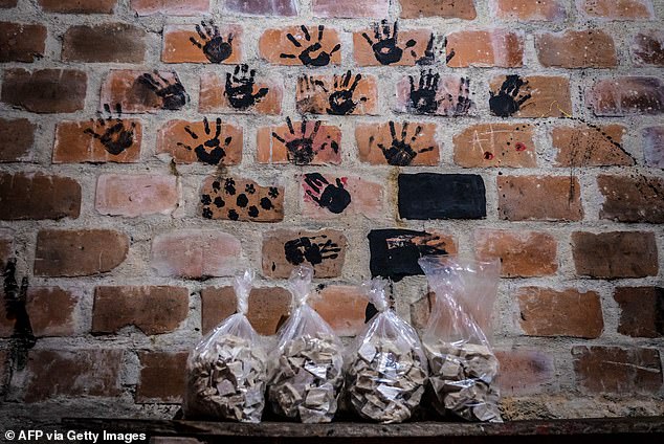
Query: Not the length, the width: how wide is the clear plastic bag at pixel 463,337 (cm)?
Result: Measured across, the clear plastic bag at pixel 463,337 comes to 15.6 centimeters.
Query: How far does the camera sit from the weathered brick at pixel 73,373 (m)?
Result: Seen from the camera, the weathered brick at pixel 73,373 lies at a depth of 2.198 meters.
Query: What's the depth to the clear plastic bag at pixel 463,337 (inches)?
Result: The clear plastic bag at pixel 463,337 lies at roughly 82.3 inches from the camera.
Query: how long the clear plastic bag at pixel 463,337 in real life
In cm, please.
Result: The longest visible dimension of the clear plastic bag at pixel 463,337 is 37.6 centimeters.
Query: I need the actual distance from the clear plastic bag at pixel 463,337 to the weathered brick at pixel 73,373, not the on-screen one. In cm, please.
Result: The straight-line distance between the clear plastic bag at pixel 463,337 and the weathered brick at pixel 73,373 is 94.6 centimeters.
